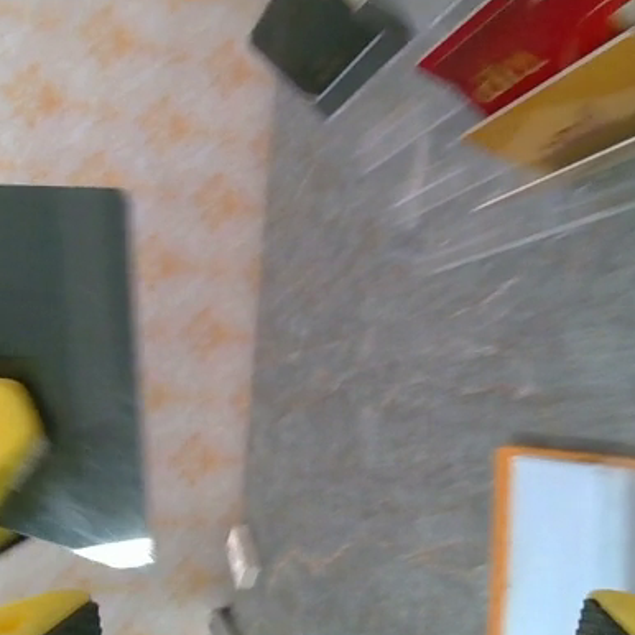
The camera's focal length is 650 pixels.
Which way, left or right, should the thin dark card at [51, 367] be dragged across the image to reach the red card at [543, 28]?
Right.
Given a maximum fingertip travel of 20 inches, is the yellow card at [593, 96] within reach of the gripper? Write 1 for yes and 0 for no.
1
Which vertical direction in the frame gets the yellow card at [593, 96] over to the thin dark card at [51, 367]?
Down.
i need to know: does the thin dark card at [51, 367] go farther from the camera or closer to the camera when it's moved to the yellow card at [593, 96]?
Farther.
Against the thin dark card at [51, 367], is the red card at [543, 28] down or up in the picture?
Up.
